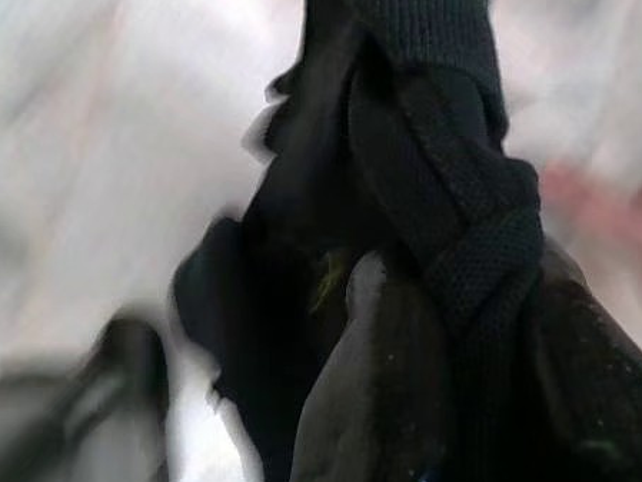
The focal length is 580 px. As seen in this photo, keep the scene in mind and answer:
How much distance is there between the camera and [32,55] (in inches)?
22.91

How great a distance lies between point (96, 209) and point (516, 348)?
58.6 cm

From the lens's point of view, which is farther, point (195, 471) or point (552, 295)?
point (195, 471)

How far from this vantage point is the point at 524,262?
0.068 meters

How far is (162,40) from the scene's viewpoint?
1.995 ft

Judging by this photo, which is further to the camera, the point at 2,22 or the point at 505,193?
the point at 2,22

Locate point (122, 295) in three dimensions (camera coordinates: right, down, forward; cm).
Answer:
(-20.1, 5.5, 60.2)

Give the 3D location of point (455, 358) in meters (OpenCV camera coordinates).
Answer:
(0.016, 0.014, 0.067)

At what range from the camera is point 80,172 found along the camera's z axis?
592mm

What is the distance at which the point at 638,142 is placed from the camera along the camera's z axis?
80.3 centimetres

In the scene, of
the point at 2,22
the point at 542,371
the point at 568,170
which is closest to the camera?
the point at 542,371

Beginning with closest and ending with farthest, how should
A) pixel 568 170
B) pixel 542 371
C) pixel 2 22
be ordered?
pixel 542 371, pixel 2 22, pixel 568 170

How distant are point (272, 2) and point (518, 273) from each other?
63.2cm

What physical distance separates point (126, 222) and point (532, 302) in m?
0.579

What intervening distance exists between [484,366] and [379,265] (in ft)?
0.065

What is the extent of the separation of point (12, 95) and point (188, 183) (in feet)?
0.607

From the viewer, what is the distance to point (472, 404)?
0.066m

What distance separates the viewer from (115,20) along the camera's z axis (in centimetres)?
59.8

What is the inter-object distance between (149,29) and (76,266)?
25.4 centimetres

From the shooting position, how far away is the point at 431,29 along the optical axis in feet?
0.271

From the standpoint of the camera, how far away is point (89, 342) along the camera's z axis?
0.598m

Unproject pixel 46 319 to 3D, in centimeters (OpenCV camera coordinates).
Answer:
(-26.9, 7.7, 58.8)

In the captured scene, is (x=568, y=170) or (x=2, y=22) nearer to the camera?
(x=2, y=22)
